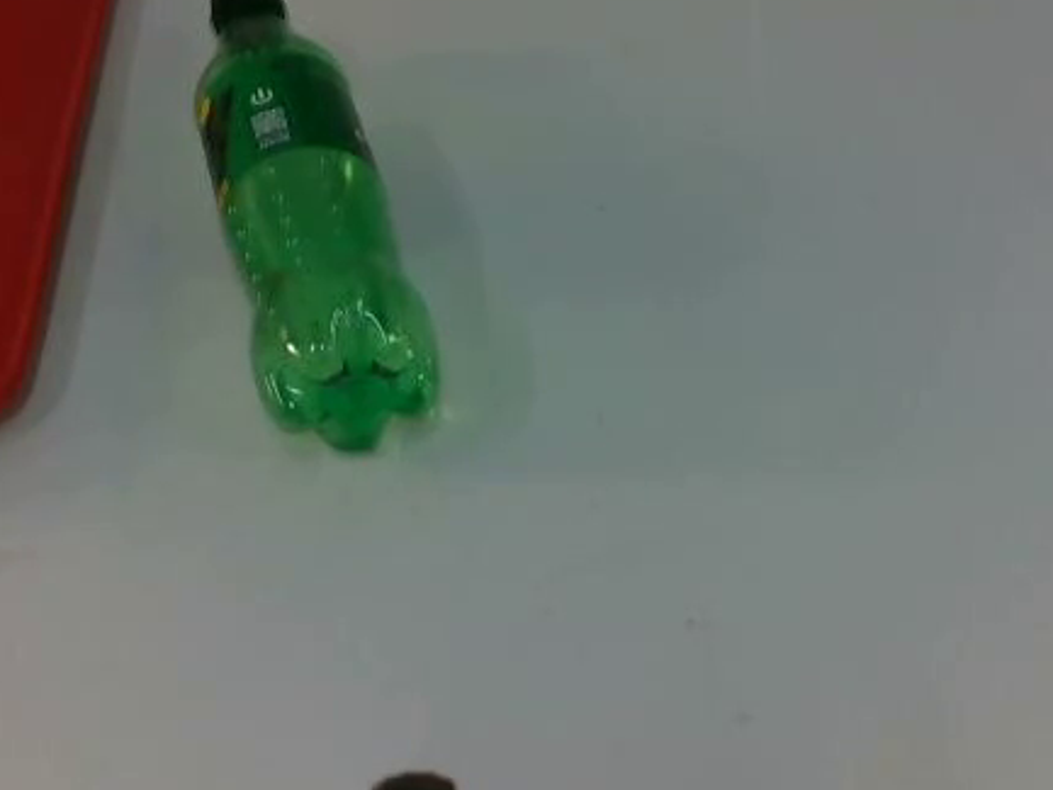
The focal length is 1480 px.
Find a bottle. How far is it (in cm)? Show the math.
Location: (341, 324)
Opposite edges: (224, 228), (383, 192)
Apparent span = √((383 − 224)² + (228 − 192)²) = 163 px
Physical span ≈ 5.7 cm
Depth = focal length × physical span / apparent span = 1480 × 5.7 / 163 = 51.8 cm
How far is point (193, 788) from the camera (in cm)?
42.5
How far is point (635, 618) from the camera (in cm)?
46.0
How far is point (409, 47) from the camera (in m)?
0.653
